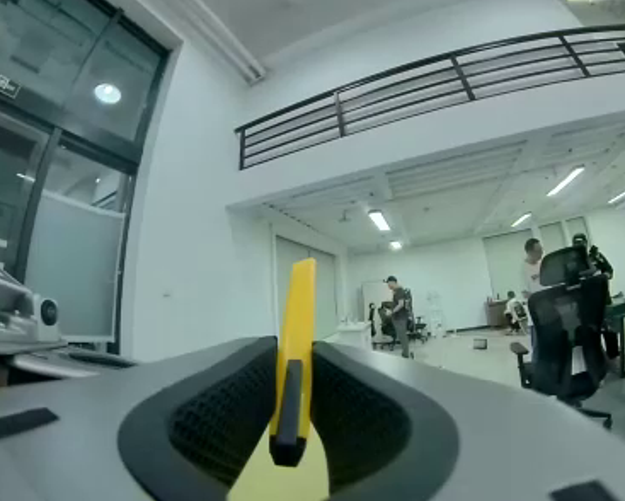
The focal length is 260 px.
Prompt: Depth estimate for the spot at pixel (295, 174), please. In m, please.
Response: Around 2.586 metres.

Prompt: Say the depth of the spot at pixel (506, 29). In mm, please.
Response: Estimated at 1915 millimetres.

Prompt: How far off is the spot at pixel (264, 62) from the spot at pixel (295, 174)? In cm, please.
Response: It comes to 207.6 centimetres.

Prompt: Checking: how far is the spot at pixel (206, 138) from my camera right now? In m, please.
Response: Roughly 2.673 metres from the viewpoint.

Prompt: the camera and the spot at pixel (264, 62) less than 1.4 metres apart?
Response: no

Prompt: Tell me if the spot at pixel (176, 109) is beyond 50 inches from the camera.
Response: yes

